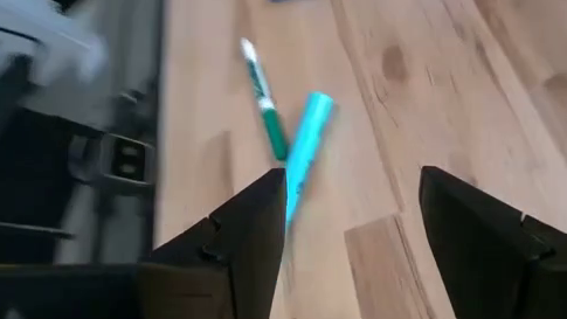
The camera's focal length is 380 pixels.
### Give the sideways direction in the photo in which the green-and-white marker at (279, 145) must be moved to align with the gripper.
right

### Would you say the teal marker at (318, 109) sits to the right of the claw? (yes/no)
no

